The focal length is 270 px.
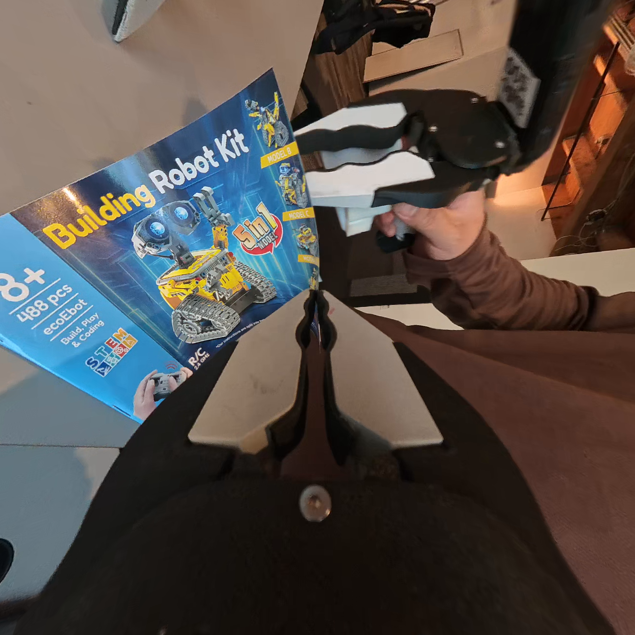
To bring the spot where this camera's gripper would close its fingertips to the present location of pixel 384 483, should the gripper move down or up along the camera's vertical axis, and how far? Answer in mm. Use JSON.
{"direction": "down", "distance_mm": 48}

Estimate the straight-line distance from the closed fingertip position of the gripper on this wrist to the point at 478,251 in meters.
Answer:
0.197

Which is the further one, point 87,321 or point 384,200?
point 384,200

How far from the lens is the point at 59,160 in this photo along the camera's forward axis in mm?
136

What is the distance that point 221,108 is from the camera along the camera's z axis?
0.352 feet

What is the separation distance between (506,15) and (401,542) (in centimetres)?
677.1

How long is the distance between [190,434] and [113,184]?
137 millimetres

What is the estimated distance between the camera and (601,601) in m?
0.135

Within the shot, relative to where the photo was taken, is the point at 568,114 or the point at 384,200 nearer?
the point at 384,200

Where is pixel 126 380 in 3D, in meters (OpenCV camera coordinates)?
(-0.108, 0.036, 0.151)

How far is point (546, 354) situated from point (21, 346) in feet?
1.184

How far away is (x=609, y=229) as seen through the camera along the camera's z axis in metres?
3.920

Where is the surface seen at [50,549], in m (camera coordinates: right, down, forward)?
(-0.184, 0.160, 0.184)

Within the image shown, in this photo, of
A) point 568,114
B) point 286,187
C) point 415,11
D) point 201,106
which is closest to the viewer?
point 286,187

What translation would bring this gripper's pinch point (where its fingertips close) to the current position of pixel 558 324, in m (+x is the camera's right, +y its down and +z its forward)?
(0.287, 0.024, 0.165)

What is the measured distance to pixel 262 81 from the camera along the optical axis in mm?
107

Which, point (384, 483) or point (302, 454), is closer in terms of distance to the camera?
point (384, 483)

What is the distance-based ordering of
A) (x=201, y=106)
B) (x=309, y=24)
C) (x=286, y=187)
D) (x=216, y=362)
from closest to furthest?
(x=216, y=362) < (x=286, y=187) < (x=201, y=106) < (x=309, y=24)

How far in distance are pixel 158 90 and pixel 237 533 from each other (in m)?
0.263

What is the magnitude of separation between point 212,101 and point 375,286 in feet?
8.518

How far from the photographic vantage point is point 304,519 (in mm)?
48

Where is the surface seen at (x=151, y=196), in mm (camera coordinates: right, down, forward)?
(-85, -62, 137)

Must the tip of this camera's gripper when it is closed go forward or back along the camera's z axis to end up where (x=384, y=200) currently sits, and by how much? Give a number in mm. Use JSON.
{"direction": "forward", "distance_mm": 22}

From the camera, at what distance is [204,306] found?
0.171 meters

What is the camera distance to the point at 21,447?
174 mm

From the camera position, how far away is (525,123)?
16.2 centimetres

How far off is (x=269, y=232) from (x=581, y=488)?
23.5 centimetres
